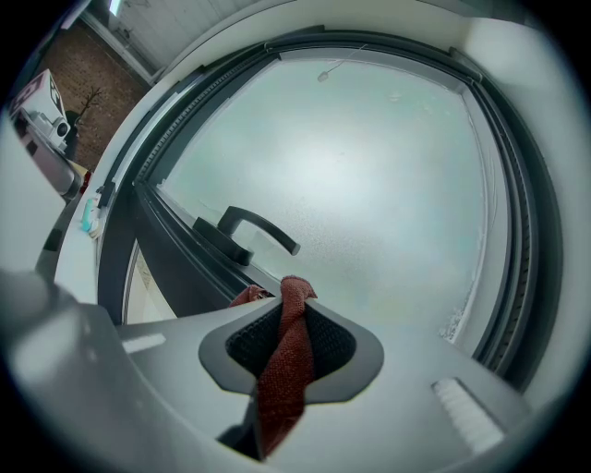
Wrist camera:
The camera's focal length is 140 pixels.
### What depth does the camera see the spot at 261,189 at (inches)? Format: JSON
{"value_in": 8.8}

### Who's closer to the camera, the spot at 215,120 or the spot at 190,263? Format: JSON
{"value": "spot at 190,263"}

### Estimate the distance between the camera and the spot at 231,291. Use inches. Format: JSON
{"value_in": 4.8}

